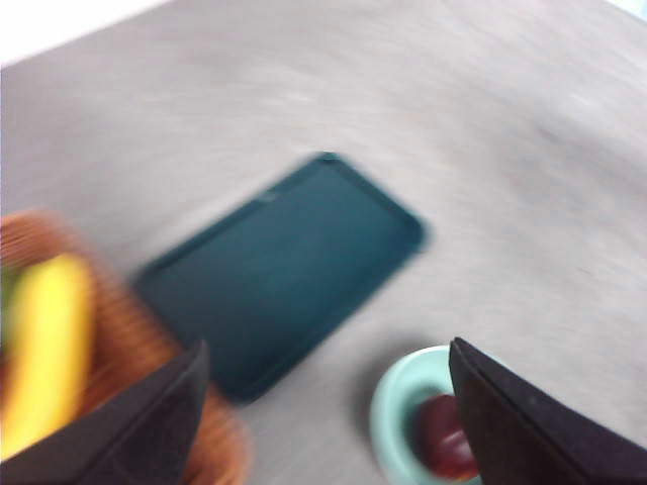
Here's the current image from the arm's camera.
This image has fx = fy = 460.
As seen from the camera, a string stretched from the yellow curved banana to the gripper would run in which direction, left or right? Answer: right
If the robot's leftward approach in the camera view was meant to end in line with the yellow curved banana, which error did it make, stopped short or overshot? Answer: stopped short
To look directly at the brown woven wicker basket @ [133, 346], should a person sharing the camera's viewpoint turn left or right? Answer: left
